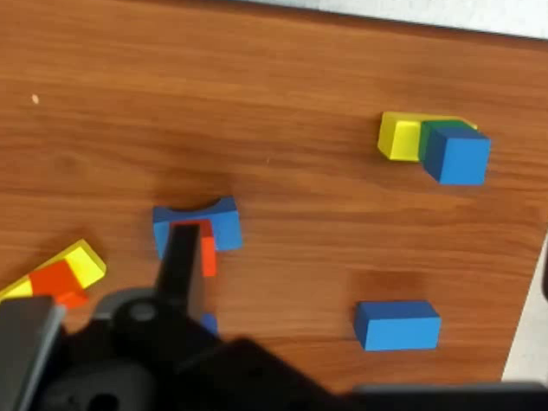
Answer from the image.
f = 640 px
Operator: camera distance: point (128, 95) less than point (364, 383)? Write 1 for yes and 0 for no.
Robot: 1
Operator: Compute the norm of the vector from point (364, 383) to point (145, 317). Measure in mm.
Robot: About 506 mm
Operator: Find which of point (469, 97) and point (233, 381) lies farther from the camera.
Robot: Point (469, 97)
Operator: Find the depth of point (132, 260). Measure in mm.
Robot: About 486 mm
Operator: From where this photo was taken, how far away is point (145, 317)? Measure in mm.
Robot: About 112 mm
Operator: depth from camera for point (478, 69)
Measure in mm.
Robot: About 463 mm
